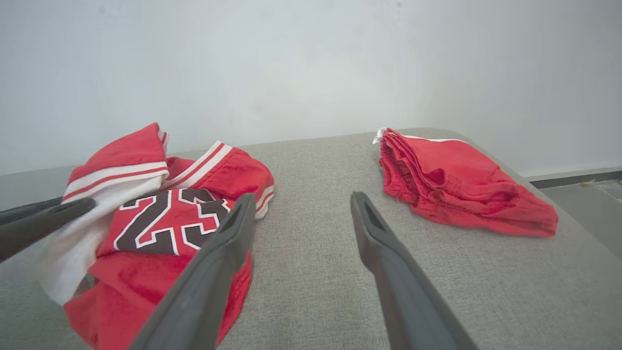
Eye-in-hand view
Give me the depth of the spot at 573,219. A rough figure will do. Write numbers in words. Twenty-six centimetres
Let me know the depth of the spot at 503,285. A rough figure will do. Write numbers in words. Twenty centimetres
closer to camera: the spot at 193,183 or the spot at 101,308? The spot at 101,308
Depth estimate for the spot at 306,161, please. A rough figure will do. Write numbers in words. Thirty-seven centimetres
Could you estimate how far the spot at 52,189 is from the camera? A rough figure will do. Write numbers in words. Thirty-four centimetres
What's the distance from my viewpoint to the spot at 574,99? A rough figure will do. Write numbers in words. Fifty-eight centimetres
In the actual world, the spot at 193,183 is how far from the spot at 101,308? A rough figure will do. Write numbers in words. Twelve centimetres
